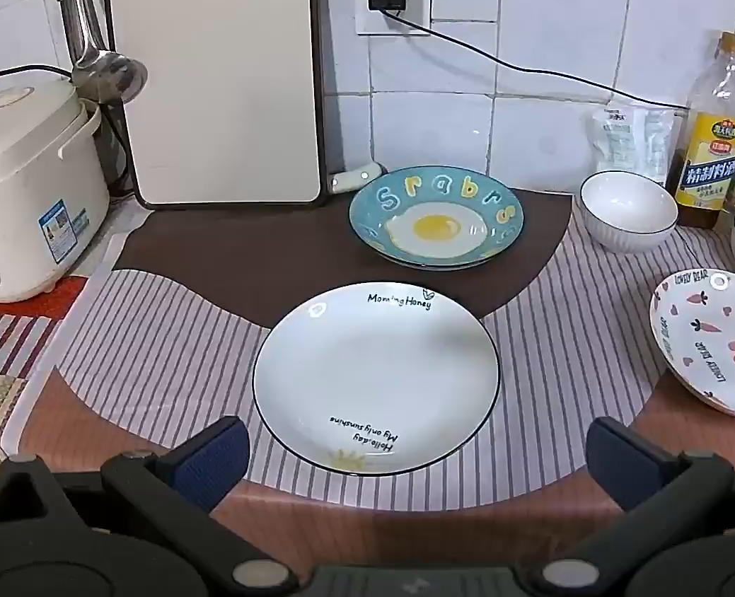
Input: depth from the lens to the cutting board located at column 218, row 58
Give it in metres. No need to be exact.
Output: Approximately 0.57 metres
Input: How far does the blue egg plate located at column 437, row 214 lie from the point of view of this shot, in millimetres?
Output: Approximately 633 millimetres
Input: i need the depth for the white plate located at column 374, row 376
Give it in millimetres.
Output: Approximately 464 millimetres
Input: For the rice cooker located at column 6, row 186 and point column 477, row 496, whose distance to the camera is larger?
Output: The rice cooker located at column 6, row 186
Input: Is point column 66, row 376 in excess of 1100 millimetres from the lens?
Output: No
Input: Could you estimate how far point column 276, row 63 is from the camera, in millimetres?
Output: Approximately 568 millimetres
